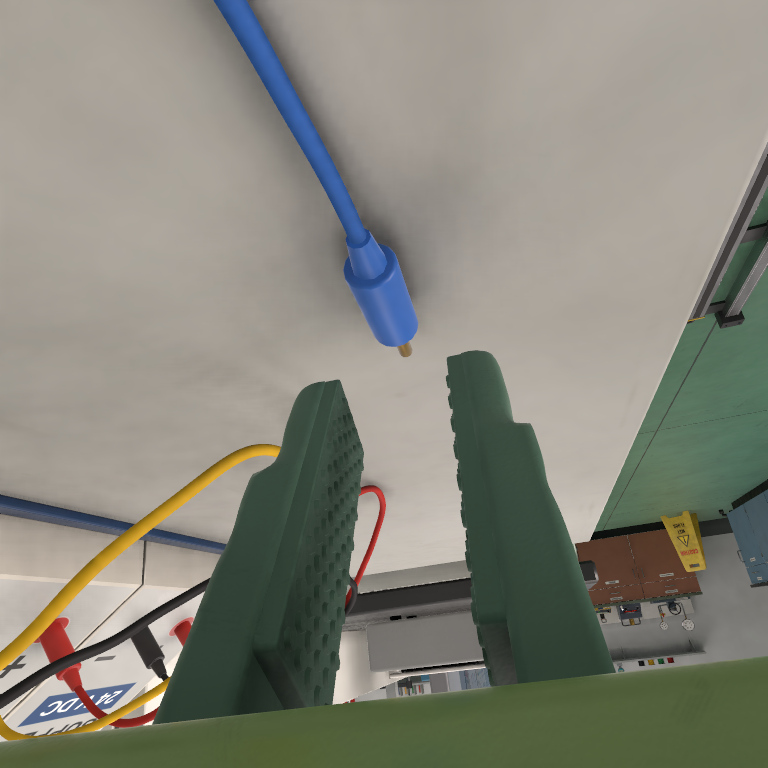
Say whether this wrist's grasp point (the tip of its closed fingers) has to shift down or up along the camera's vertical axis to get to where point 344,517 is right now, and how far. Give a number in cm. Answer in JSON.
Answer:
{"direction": "down", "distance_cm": 2.8}

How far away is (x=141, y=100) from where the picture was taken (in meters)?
0.093

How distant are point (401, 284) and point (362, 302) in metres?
0.010

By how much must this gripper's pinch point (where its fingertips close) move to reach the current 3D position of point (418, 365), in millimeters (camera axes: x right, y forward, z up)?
(7, 51, 5)

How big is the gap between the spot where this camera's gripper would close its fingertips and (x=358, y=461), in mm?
27

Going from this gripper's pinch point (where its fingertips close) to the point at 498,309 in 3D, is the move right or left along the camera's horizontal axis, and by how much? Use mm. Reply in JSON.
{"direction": "right", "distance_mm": 29}

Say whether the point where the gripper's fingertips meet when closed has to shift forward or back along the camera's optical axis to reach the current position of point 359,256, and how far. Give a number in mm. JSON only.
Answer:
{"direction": "back", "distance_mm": 24}

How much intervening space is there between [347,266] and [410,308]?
22 mm

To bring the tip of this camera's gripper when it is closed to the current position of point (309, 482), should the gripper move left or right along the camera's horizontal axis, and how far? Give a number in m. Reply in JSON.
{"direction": "left", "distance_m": 0.018}

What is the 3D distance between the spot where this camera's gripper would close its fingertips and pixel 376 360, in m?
0.045

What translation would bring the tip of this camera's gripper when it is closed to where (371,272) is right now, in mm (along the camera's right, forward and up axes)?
(-8, -19, 23)

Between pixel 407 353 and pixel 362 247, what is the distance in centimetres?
5.4

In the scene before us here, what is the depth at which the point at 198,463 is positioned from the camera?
0.267m

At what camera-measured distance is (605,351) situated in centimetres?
20.5

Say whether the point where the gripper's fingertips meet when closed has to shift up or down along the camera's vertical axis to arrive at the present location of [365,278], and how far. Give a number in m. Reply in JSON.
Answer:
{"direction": "up", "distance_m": 0.022}

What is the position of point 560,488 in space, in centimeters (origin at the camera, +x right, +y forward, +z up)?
(13.0, 41.6, -7.7)

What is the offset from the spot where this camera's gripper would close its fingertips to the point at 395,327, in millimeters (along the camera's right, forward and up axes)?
(-2, -1, 13)

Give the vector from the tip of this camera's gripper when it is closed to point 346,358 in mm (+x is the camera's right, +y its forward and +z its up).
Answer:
(-18, 40, 7)

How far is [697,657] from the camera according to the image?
669.9 centimetres

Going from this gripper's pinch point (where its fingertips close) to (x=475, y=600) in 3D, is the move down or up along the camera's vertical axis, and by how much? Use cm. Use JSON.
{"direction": "down", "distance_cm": 2.8}
